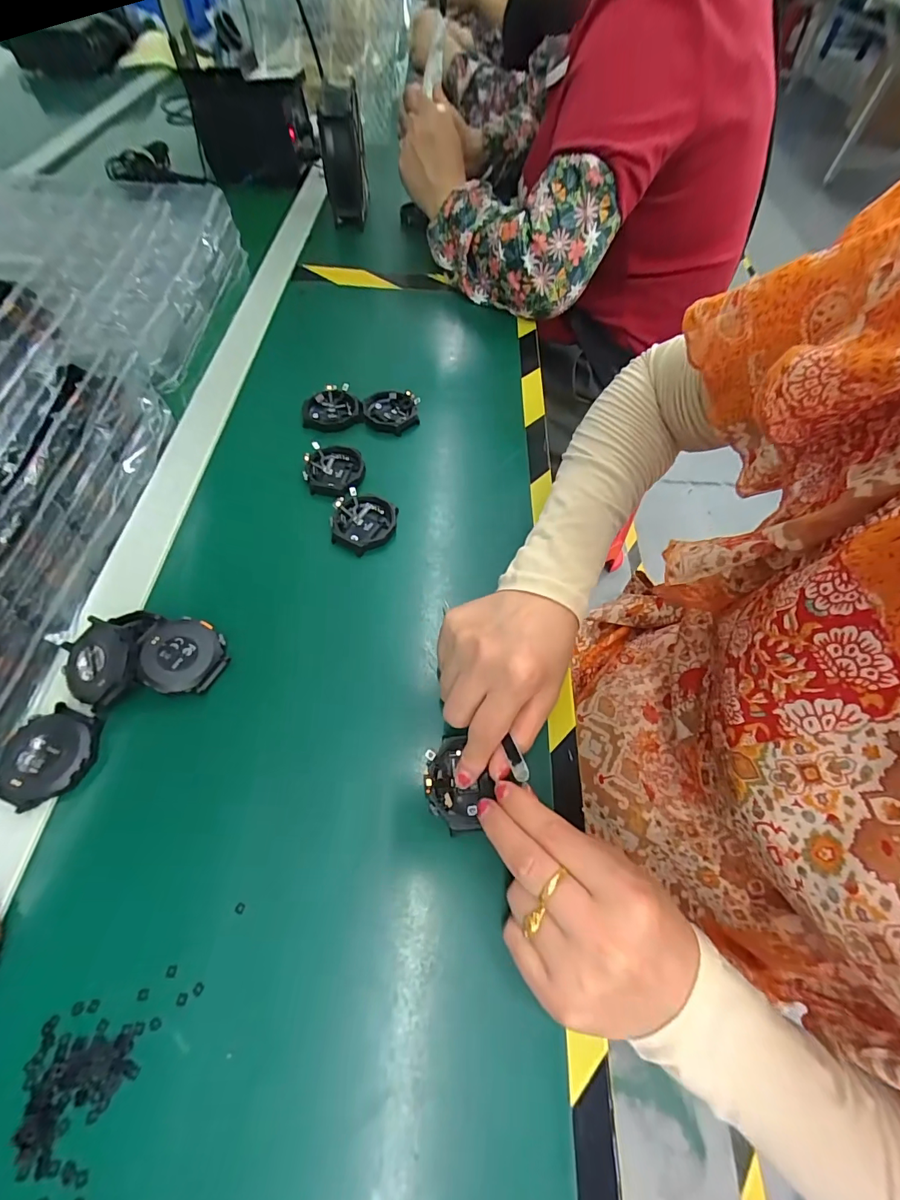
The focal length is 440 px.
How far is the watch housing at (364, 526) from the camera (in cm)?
34.8
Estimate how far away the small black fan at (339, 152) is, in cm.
54.4
